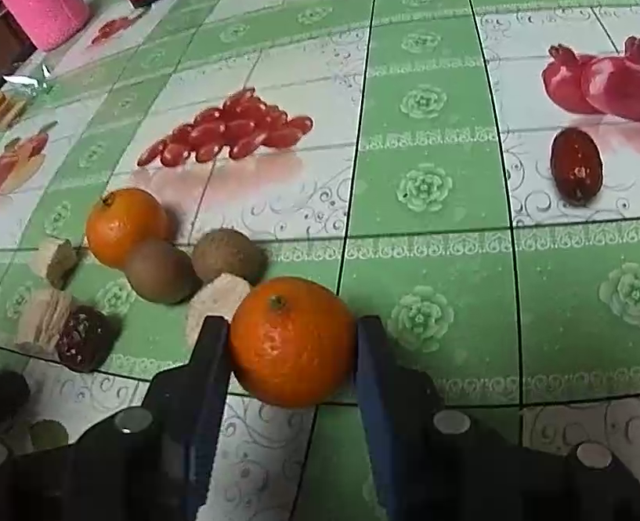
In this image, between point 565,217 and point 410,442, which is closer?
point 410,442

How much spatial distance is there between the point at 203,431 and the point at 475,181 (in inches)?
5.06

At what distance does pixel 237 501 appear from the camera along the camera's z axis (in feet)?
0.414

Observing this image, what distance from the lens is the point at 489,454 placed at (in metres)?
0.069

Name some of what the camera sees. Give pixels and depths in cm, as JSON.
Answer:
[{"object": "orange", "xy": [292, 341], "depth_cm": 10.5}]

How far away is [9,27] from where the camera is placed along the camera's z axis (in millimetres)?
1146

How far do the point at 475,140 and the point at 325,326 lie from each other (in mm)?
110

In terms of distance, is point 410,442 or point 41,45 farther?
point 41,45

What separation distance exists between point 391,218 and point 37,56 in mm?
517

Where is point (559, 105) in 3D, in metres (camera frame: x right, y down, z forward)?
(0.099, -0.060, 0.173)

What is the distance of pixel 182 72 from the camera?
11.28 inches

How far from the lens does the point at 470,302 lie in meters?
0.142

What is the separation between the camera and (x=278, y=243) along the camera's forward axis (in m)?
0.178

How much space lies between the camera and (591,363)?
11.8 centimetres

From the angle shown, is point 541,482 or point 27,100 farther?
point 27,100

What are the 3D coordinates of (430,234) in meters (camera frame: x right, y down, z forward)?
(0.037, -0.008, 0.160)

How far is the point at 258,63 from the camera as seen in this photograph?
25.9 cm

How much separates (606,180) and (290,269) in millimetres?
118
